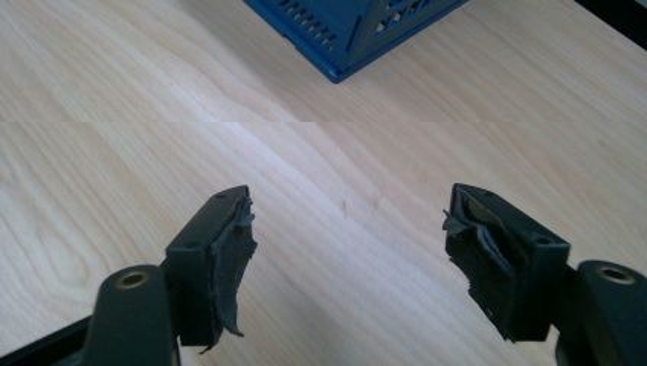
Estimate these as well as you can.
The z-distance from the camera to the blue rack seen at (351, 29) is 0.19 m.
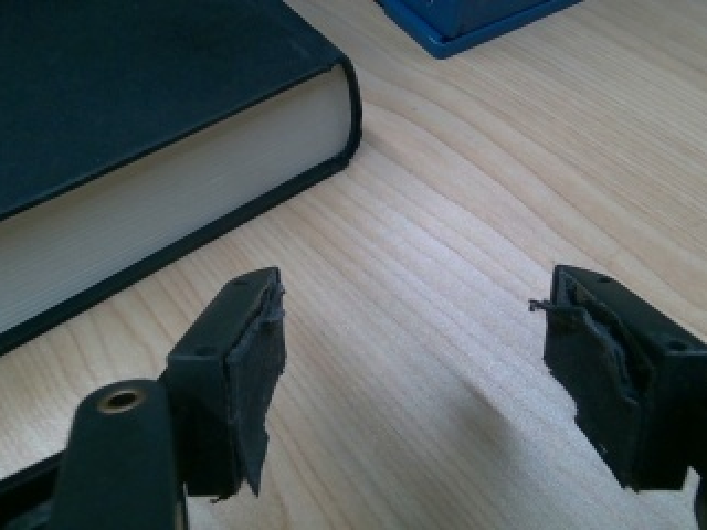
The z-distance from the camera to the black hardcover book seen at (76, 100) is 0.12 m.
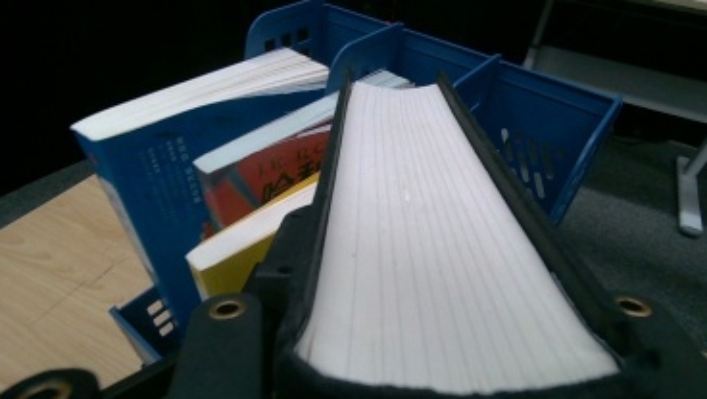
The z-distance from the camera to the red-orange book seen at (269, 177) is 0.26 m.
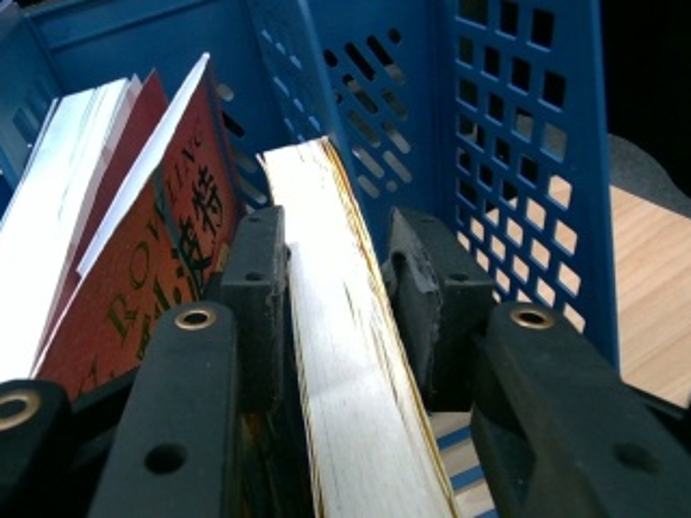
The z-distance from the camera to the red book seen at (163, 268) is 0.11 m.
